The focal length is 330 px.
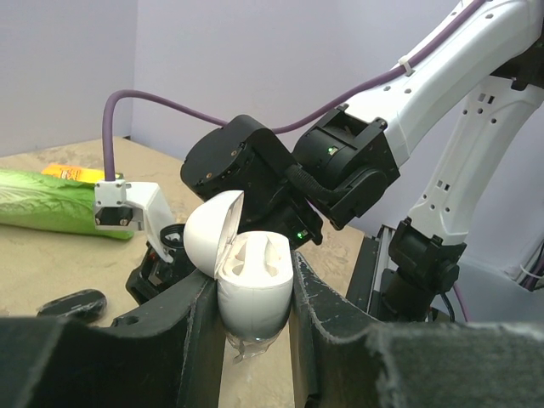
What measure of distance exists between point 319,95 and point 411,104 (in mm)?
483

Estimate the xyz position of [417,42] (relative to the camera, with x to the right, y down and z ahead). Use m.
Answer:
(0.266, -0.312, 0.622)

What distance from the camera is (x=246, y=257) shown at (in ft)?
0.362

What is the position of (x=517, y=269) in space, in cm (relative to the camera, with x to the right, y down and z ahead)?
(50.0, 13.2, 68.2)

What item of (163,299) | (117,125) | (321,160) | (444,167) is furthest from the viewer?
(117,125)

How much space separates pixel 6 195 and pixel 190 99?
0.500m

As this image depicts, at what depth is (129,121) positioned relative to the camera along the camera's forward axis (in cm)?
92.7

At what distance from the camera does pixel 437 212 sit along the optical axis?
0.411m

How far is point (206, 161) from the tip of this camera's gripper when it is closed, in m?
0.105

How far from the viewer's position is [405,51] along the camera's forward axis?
635mm

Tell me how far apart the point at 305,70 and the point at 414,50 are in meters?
0.454

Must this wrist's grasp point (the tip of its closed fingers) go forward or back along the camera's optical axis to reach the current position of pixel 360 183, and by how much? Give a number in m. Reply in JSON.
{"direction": "forward", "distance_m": 0.102}

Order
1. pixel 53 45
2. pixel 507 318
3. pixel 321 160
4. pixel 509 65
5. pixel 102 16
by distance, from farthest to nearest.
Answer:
pixel 102 16 → pixel 53 45 → pixel 507 318 → pixel 509 65 → pixel 321 160

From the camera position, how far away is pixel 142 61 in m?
0.859

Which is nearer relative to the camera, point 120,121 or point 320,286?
point 320,286

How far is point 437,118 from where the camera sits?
28.9 centimetres

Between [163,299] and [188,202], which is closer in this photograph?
[163,299]

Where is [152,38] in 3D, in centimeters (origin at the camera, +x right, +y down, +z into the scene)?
(-31.4, -42.2, 82.5)

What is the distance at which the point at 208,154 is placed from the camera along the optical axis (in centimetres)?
23.0

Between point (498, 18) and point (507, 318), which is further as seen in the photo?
point (507, 318)

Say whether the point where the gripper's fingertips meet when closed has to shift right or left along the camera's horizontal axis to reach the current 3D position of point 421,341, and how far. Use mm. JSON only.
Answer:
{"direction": "right", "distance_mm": 23}

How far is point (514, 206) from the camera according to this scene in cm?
65.5

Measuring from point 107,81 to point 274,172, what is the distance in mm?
756

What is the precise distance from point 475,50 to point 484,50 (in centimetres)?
1.1

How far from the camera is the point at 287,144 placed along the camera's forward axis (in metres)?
0.785

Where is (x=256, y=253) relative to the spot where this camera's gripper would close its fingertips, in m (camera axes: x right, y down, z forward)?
(0.001, -0.009, -0.036)

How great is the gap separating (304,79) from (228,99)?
0.649 feet
